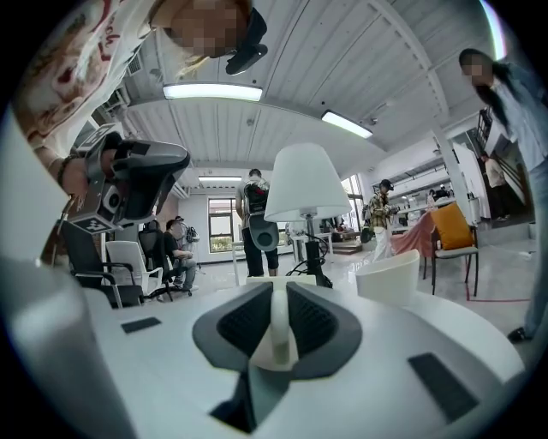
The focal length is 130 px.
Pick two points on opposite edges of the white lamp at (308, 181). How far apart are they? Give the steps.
Actual span ≈ 15.7 cm
Edges: (269, 189), (338, 176)
Span in pixels = √((338 - 269)² + (189 - 176)²) = 70 px
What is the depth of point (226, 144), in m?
2.579
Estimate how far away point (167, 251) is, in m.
1.515
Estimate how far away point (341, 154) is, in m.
3.277
